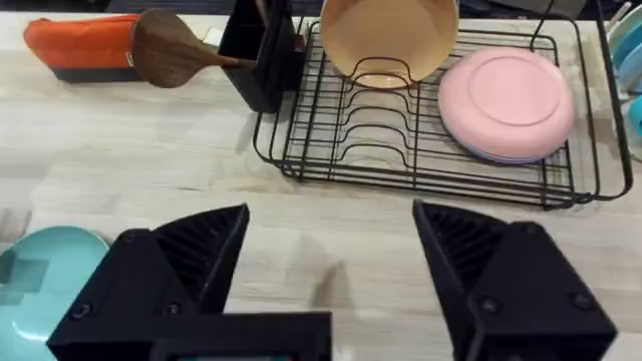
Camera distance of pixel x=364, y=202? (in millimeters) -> 481 millimeters
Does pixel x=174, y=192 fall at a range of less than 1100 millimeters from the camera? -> yes
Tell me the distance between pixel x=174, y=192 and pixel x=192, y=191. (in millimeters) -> 25 millimeters
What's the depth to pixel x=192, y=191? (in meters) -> 0.503 meters
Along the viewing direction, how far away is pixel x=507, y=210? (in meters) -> 0.465 meters
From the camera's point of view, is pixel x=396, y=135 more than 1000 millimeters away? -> no
